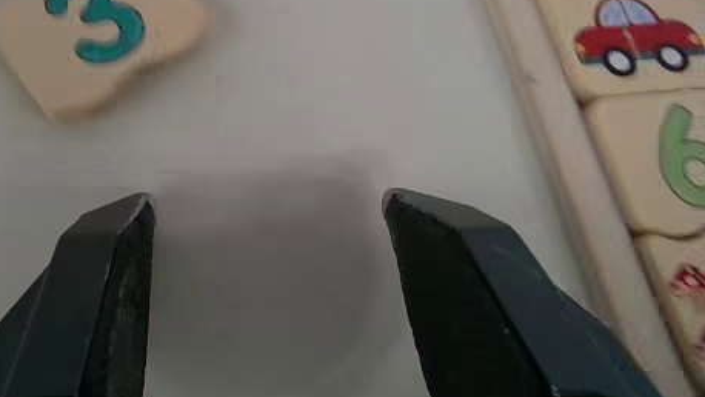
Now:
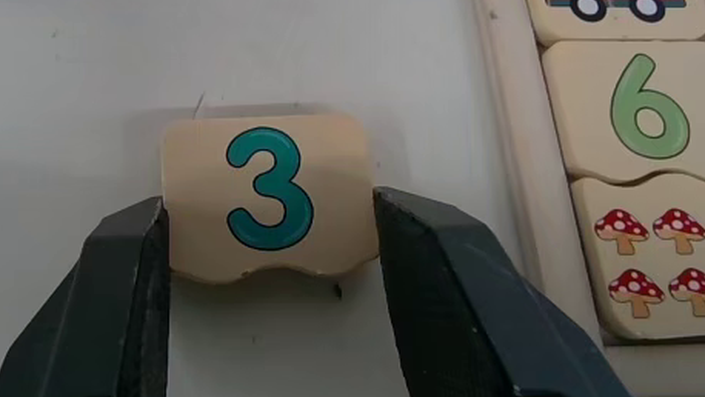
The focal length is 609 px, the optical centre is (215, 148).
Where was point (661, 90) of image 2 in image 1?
[700, 139]
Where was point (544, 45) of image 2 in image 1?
[584, 103]
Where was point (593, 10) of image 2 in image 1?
[624, 64]
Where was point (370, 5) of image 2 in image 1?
[409, 76]
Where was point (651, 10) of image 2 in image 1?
[676, 59]
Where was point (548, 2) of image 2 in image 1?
[582, 60]
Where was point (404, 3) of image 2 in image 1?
[441, 72]
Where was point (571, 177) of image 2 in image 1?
[634, 235]
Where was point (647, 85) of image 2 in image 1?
[688, 135]
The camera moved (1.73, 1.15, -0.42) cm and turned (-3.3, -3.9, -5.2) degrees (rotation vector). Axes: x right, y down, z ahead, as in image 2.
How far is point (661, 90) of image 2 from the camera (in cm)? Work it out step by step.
Same point in image 1: (700, 139)
Lens distortion: too large to triangulate
Depth by eye: about 11.2 cm
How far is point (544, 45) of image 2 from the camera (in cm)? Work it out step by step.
Same point in image 1: (584, 103)
Lens distortion: small
Corrected for the turn = (584, 103) rotated by (3.3, 3.9, 5.2) degrees = (649, 102)
Disparity in x = 649 - 544 = 105 px
Pixels from centre = 649 - 215 = 434 px
Depth = (focal length * move right - pixels from centre * move ahead) / disparity = (609 * 1.73 - 434 * (-0.42)) / 105 = (1053.57 - (-182.28)) / 105 = 1235.85 / 105 = 11.8 cm
